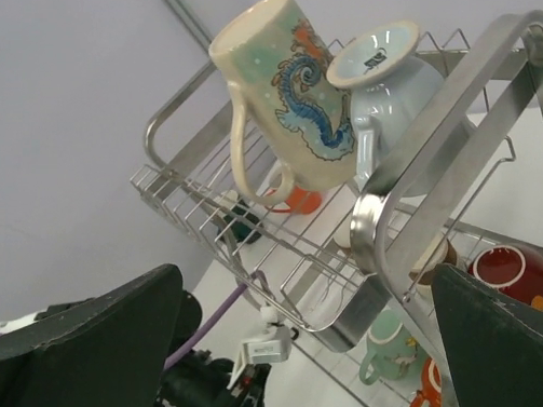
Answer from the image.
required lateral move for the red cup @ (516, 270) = right
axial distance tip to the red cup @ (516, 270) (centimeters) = 16
